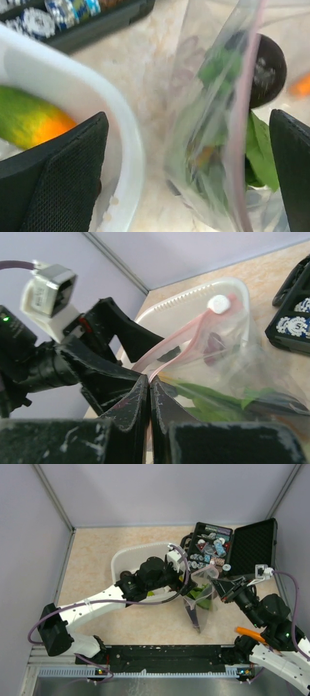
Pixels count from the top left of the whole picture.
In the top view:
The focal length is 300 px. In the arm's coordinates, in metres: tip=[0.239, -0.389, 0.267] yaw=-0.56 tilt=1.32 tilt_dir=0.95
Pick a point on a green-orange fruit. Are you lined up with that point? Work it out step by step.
Green-orange fruit: pixel (18, 117)
Going straight down, the gripper lands at: (140, 177)
Gap right in the image ≈ -0.132 m
Gap up in the image ≈ 0.045 m
Image right, in the arm's axes = (cos(yaw), sin(yaw)) = (cos(-0.56), sin(-0.56)) = (0.847, -0.531)
Image up, in the arm's axes = (-sin(yaw), cos(yaw)) = (0.531, 0.847)
Move = gap right * image right + gap up * image up = -0.132 * (0.847, -0.531) + 0.045 * (0.531, 0.847) = (-0.088, 0.108) m
New position = tip + move = (0.239, -0.389) + (-0.088, 0.108) = (0.151, -0.281) m
Length of the move = sqrt((-0.088)^2 + 0.108^2) = 0.139 m
Lined up (within 0.02 m)? 0.139 >= 0.02, so no
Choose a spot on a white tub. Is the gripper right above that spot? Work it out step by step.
White tub: pixel (121, 119)
Going straight down, the gripper lands at: (140, 177)
Gap right in the image ≈ -0.033 m
Gap up in the image ≈ 0.026 m
Image right, in the arm's axes = (cos(yaw), sin(yaw)) = (cos(-0.56), sin(-0.56)) = (0.847, -0.531)
Image up, in the arm's axes = (-sin(yaw), cos(yaw)) = (0.531, 0.847)
Move = gap right * image right + gap up * image up = -0.033 * (0.847, -0.531) + 0.026 * (0.531, 0.847) = (-0.014, 0.040) m
New position = tip + move = (0.239, -0.389) + (-0.014, 0.040) = (0.225, -0.349) m
Length of the move = sqrt((-0.014)^2 + 0.040^2) = 0.042 m
Lined up (within 0.02 m)? 0.042 >= 0.02, so no
